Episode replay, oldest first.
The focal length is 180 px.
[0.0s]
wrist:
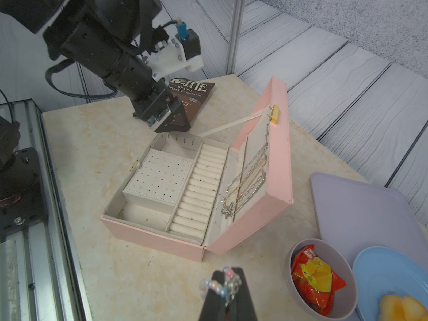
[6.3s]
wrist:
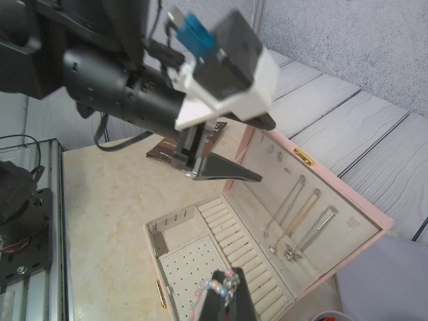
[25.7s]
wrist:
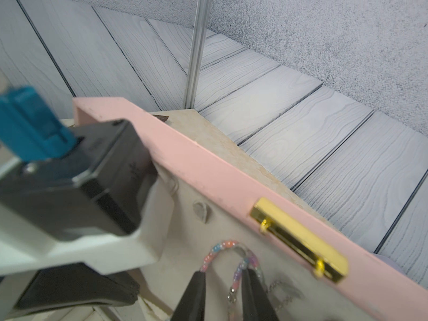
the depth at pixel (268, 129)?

The camera is 0.507 metres from pixel (268, 129).

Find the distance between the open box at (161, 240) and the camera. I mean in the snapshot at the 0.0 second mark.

Maybe 0.287 metres.

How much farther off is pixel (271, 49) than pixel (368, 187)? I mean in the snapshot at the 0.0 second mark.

The gap is 0.193 metres.

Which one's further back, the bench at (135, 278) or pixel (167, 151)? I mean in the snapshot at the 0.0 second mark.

Pixel (167, 151) sits farther back.

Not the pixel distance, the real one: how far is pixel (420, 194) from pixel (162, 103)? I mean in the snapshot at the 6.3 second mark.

About 0.590 metres.

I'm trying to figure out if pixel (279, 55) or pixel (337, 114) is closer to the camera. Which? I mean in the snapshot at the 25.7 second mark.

The closer one is pixel (337, 114).

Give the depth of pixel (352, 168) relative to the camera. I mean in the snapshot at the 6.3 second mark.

0.506 metres from the camera.

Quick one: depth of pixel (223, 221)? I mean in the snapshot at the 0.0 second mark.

Maybe 0.274 metres.

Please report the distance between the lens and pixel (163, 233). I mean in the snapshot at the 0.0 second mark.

It's 0.275 metres away.

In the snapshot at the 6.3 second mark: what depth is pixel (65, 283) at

Depth: 0.325 metres.

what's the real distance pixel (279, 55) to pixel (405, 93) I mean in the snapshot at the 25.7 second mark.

Roughly 0.268 metres.

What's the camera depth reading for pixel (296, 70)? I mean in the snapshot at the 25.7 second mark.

It's roughly 0.442 metres from the lens.

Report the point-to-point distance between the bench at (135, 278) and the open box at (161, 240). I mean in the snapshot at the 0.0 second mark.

Looks like 0.085 metres.

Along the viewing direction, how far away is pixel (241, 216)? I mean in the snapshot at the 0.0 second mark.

Maybe 0.180 metres.

